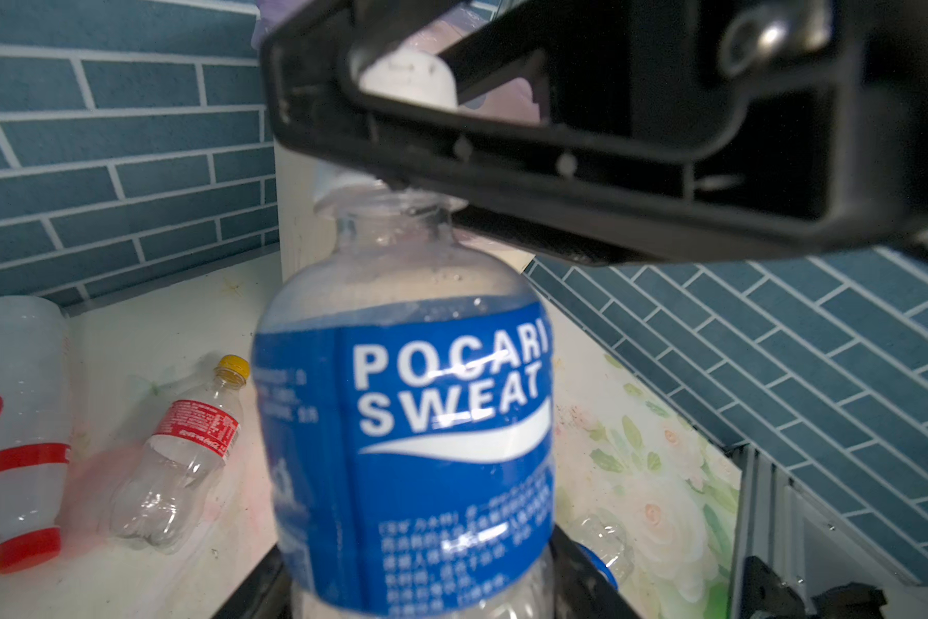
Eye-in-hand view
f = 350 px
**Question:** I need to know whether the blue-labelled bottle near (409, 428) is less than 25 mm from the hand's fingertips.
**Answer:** no

